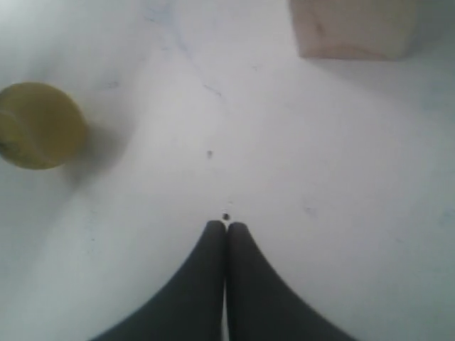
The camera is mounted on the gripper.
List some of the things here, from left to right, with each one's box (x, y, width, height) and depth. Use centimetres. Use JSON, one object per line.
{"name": "yellow tennis ball", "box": [0, 82, 88, 87], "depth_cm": 22.8}
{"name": "beige block", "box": [289, 0, 129, 60], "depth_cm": 19.4}

